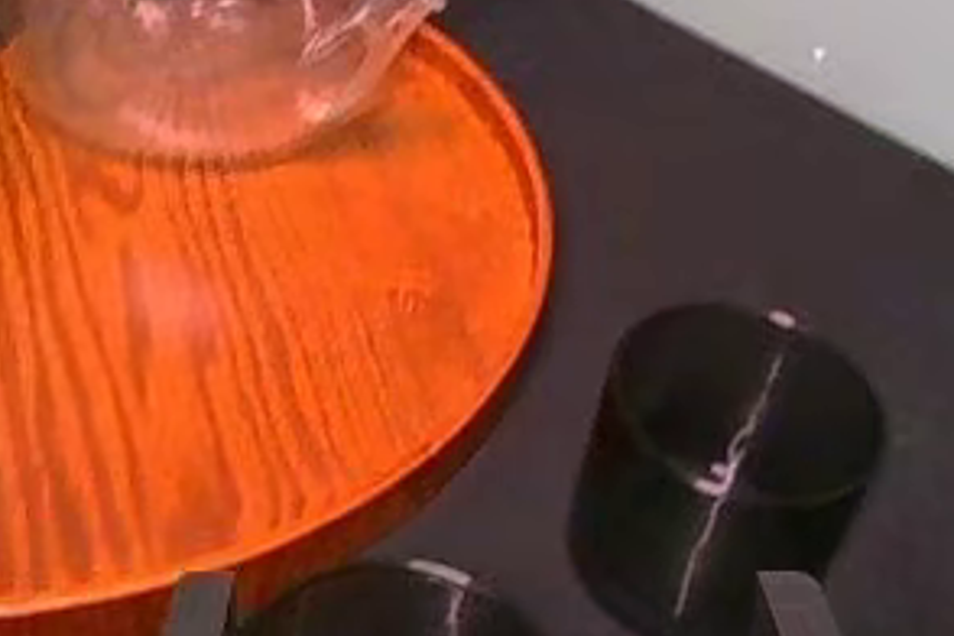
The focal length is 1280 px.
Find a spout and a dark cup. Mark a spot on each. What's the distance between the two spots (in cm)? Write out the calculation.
Spout: at (348, 60), depth ≈ 40.4 cm
Dark cup: at (738, 442), depth ≈ 34.1 cm
Offset across the image ≈ 15.5 cm
Depth offset = 40.4 − 34.1 = 6.3 cm
Straight-line distance = √(offset across the image² + depth offset²) = √(15.5² + 6.3²) = 16.7 cm
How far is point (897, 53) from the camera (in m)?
0.493
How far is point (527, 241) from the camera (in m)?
0.415
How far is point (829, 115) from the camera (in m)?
0.504
